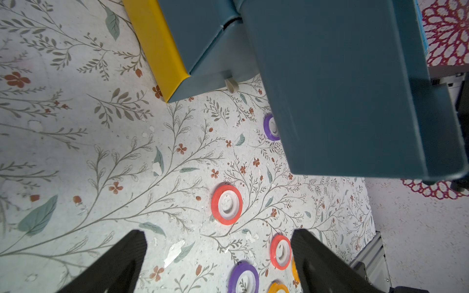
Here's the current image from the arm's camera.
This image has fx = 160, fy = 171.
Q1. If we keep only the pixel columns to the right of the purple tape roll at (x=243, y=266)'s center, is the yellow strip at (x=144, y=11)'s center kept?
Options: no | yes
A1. no

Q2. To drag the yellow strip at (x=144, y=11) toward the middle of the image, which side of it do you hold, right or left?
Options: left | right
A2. right

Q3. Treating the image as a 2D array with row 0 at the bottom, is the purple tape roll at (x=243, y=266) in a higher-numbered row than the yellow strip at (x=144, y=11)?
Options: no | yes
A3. no

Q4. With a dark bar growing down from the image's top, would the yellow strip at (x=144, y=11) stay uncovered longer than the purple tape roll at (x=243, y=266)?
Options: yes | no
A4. no

